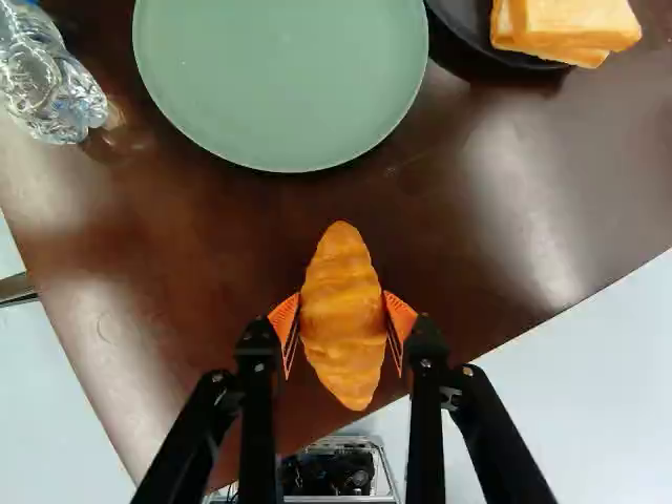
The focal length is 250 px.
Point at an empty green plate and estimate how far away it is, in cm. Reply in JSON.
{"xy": [280, 84], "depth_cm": 22.5}
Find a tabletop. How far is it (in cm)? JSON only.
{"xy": [180, 232], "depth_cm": 22.4}
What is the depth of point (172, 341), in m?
0.22
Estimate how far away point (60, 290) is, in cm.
21.5
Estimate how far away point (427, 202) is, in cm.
24.4
